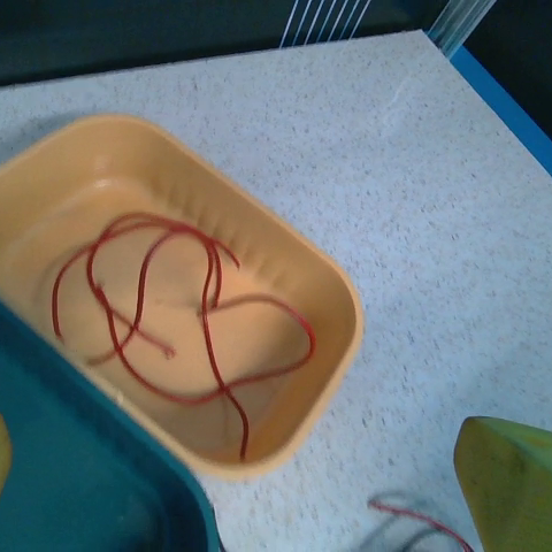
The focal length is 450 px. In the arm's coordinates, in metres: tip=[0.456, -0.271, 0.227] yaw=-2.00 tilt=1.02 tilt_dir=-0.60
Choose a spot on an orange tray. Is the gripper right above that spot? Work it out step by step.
Orange tray: at (339, 299)
Going straight down, the gripper lands at: (139, 497)
Offset right in the picture ≈ 0.117 m
Offset up in the picture ≈ 0.121 m
Picture right, in the arm's axes = (cos(yaw), sin(yaw)) = (cos(-2.00), sin(-2.00)) = (-0.416, -0.909)
Picture up, in the arm's axes = (-sin(yaw), cos(yaw)) = (0.909, -0.416)
Move = offset right · picture right + offset up · picture up = 0.117 · (-0.416, -0.909) + 0.121 · (0.909, -0.416) = (0.061, -0.157) m
Goal = tip + move = (0.456, -0.271) + (0.061, -0.157) = (0.517, -0.428) m
Distance to move = √(0.061² + (-0.157)²) = 0.168 m
Lined up (within 0.02 m)? 0.168 ≥ 0.02, so no
